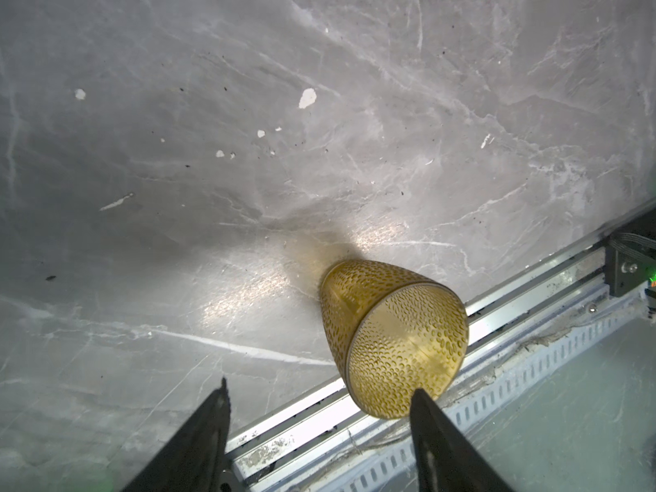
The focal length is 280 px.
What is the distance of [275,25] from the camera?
0.158 m

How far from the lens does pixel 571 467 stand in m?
0.369

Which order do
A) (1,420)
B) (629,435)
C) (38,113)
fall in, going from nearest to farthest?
(38,113)
(1,420)
(629,435)

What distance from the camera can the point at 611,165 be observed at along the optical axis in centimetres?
27.7

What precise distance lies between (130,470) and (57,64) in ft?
0.780

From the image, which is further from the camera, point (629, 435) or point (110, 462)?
point (629, 435)

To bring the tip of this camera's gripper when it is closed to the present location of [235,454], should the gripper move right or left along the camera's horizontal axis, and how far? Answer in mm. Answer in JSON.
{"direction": "left", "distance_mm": 22}

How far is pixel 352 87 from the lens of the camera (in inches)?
7.07

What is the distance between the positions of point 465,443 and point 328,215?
0.475 feet

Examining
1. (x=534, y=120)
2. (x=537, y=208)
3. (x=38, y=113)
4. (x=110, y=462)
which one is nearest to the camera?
(x=38, y=113)

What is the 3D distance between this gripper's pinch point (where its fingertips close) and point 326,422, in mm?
163

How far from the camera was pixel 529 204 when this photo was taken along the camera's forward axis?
0.832ft

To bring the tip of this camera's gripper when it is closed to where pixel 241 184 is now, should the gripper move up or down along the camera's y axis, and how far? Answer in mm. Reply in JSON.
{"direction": "up", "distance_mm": 88}

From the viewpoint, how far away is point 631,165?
28.6 cm

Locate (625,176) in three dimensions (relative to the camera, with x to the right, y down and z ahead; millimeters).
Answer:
(300, -66, 287)

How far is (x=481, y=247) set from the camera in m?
0.247

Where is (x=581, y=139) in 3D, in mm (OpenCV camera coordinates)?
(229, -90, 257)

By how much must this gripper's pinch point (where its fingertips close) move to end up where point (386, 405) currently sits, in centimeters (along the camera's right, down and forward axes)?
(3.5, 2.9, 5.6)

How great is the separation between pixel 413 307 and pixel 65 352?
21.7 centimetres

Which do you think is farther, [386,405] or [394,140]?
[394,140]

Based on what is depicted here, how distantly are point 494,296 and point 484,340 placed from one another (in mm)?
43

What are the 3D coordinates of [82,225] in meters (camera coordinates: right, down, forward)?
(-0.136, -0.011, 0.148)

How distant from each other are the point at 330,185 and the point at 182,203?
93mm

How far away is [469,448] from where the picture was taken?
0.222ft

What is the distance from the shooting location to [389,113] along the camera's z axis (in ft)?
0.629

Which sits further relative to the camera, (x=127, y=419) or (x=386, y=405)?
(x=127, y=419)

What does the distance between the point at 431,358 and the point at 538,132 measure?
0.205 m
